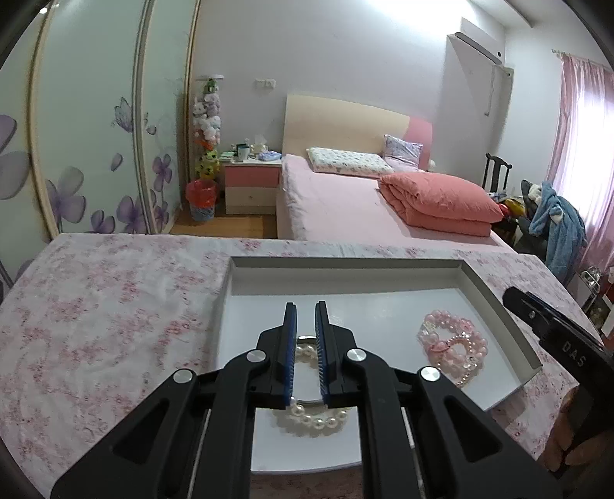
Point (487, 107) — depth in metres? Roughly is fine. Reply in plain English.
1.9 meters or so.
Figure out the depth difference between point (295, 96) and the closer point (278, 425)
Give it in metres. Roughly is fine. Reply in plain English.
By about 1.6 meters.
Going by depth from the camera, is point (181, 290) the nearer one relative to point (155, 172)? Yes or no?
Yes
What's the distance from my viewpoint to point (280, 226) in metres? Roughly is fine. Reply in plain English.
Depth: 1.6 meters.
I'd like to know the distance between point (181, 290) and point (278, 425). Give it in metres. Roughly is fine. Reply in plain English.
That's roughly 0.2 meters.
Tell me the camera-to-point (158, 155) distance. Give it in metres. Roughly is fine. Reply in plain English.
The camera is 1.3 meters from point (158, 155).
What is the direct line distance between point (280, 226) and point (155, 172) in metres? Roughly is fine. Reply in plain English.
Roughly 1.0 meters in a straight line.
